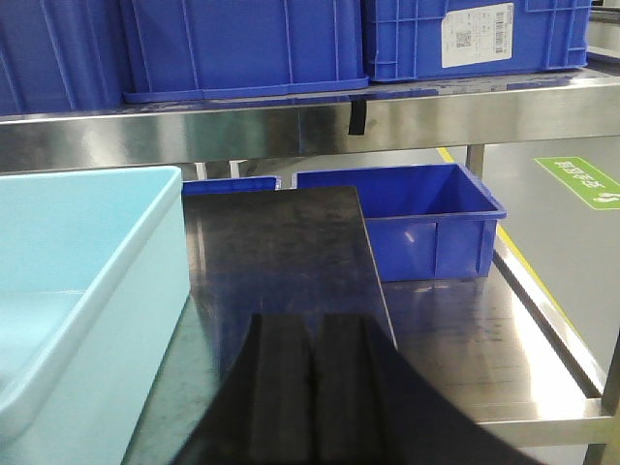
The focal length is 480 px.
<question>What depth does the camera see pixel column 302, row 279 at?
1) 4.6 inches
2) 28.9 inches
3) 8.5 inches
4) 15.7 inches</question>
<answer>4) 15.7 inches</answer>
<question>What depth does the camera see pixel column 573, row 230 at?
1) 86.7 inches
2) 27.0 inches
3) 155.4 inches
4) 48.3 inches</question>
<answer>1) 86.7 inches</answer>
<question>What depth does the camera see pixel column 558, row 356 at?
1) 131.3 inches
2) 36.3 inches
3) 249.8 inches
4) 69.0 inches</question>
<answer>2) 36.3 inches</answer>
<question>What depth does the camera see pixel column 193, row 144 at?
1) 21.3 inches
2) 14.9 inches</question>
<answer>1) 21.3 inches</answer>
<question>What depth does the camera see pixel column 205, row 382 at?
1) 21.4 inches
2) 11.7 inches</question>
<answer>2) 11.7 inches</answer>
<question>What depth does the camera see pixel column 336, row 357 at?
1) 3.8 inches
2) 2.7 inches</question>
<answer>1) 3.8 inches</answer>
